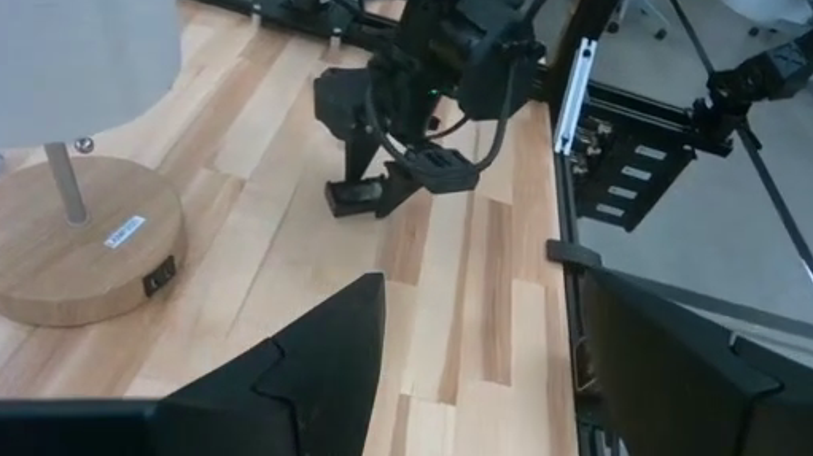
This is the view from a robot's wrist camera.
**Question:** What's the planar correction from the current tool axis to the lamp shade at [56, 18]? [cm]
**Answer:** 17.6 cm left, 5.6 cm up

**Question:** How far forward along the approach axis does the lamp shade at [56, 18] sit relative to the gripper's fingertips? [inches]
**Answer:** approximately 5.3 in

